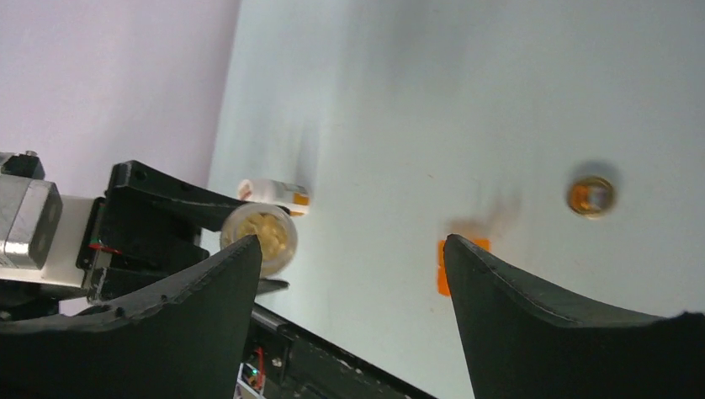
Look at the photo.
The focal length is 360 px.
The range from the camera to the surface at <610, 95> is 0.32 m.
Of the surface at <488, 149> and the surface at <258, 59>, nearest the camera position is the surface at <488, 149>.
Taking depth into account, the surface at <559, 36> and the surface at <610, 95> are 0.08 m apart.
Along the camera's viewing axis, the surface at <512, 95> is 0.38 m out.
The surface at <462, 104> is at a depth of 0.42 m.
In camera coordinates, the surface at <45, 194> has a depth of 0.19 m.
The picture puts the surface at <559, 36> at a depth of 0.36 m.
